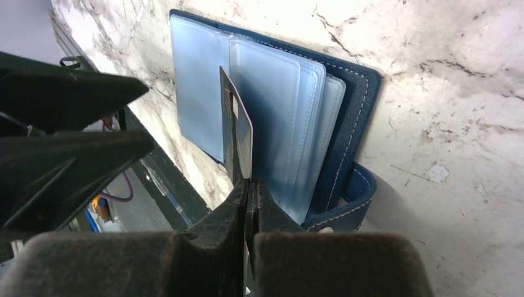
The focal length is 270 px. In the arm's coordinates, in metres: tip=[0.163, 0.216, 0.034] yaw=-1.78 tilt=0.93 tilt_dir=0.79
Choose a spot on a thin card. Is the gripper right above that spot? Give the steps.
Thin card: pixel (237, 127)
Where the gripper would land: (281, 169)
Offset right in the picture: about -0.014 m
Offset up in the picture: about 0.029 m
Picture right, in the arm's axes = (cos(yaw), sin(yaw)) = (cos(-1.78), sin(-1.78)) = (-0.208, -0.978)
Picture up, in the arm's axes = (-sin(yaw), cos(yaw)) = (0.978, -0.208)
Move = offset right * picture right + offset up * picture up = -0.014 * (-0.208, -0.978) + 0.029 * (0.978, -0.208) = (0.031, 0.008) m
Target = tip + move = (0.163, 0.216) + (0.031, 0.008) = (0.194, 0.224) m
Distance to move = sqrt(0.031^2 + 0.008^2) = 0.032 m
Lined up (within 0.02 m)? 0.032 >= 0.02, so no
